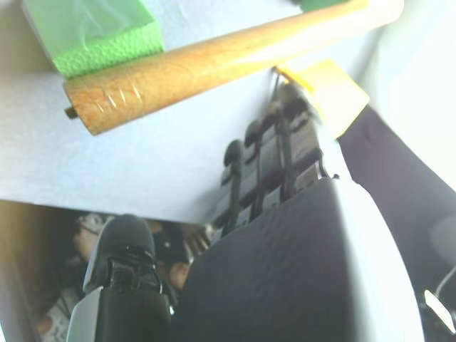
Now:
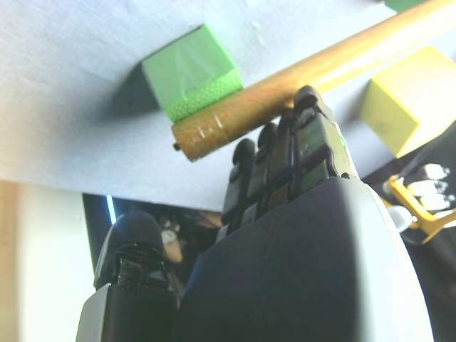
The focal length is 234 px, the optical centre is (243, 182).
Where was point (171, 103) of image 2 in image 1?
[64, 51]
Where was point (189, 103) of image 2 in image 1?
[92, 56]
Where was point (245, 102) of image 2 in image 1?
[167, 65]
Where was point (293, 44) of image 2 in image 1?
[216, 26]
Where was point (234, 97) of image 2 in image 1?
[152, 58]
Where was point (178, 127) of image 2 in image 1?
[74, 83]
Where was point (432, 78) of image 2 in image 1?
[331, 88]
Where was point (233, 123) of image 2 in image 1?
[151, 88]
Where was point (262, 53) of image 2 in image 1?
[184, 27]
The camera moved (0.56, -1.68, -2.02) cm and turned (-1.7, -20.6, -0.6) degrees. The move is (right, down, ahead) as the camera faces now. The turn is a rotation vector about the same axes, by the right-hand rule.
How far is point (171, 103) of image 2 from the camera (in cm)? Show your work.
Match in image 1: (64, 51)
Lens distortion: small
With the camera's turn undone = (64, 51) rotated by (1.7, 20.6, 0.6) degrees = (172, 64)
Disparity in y = 64 - 103 = -39 px
Pixels from centre = 64 - 182 = -118 px
Depth = (focal length * move down - pixels from centre * move ahead) / disparity = (234 * (-1.68) - (-118) * (-2.02)) / (-39) = (-393.12 - 238.36) / (-39) = -631.48 / (-39) = 16.2 cm
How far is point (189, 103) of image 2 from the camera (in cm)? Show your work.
Match in image 1: (92, 56)
Lens distortion: small
With the camera's turn undone = (92, 56) rotated by (1.7, 20.6, 0.6) degrees = (192, 65)
Disparity in y = 65 - 103 = -38 px
Pixels from centre = 65 - 182 = -117 px
Depth = (focal length * move down - pixels from centre * move ahead) / disparity = (234 * (-1.68) - (-117) * (-2.02)) / (-38) = (-393.12 - 236.34) / (-38) = -629.46 / (-38) = 16.6 cm
